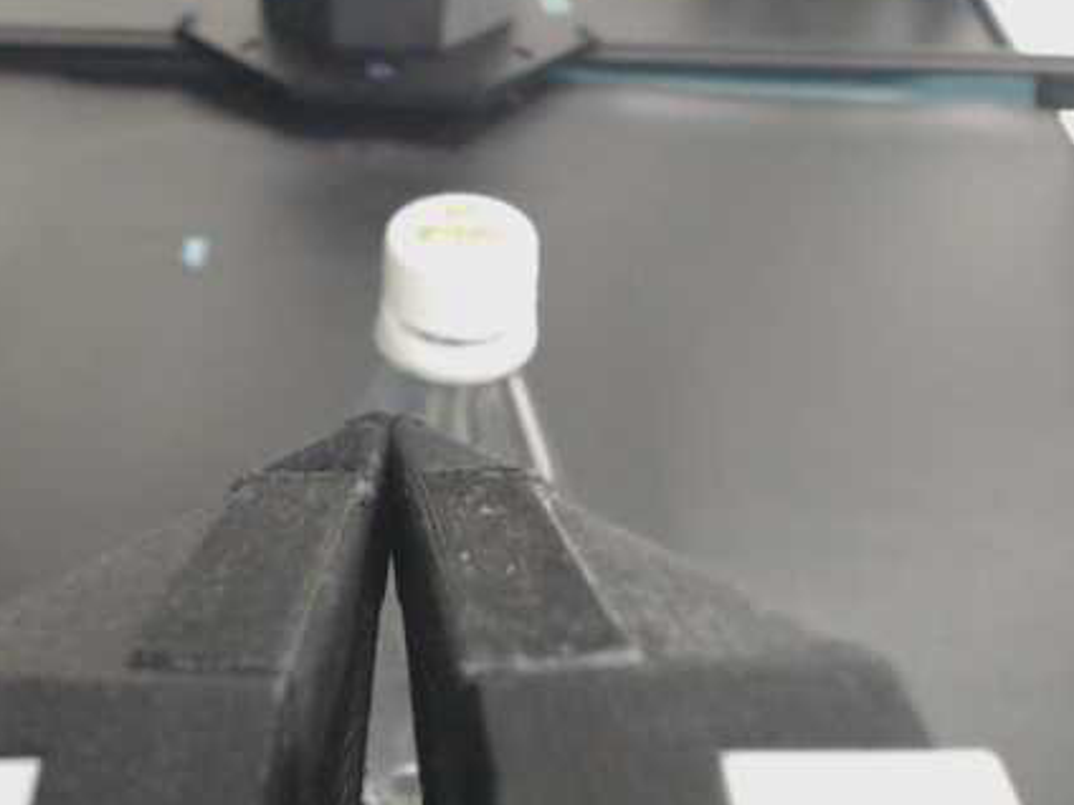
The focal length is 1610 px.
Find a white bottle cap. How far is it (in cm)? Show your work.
Pixel: (457, 325)
Opposite edges: (454, 383), (461, 196)
Span in the image = √((461 − 454)² + (383 − 196)²) = 187 px
True span ≈ 3.7 cm
Distance = focal length × true span ÷ span in the image = 1610 × 3.7 ÷ 187 = 31.9 cm
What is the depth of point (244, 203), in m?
0.670
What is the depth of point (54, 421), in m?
0.543
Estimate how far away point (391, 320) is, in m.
0.317
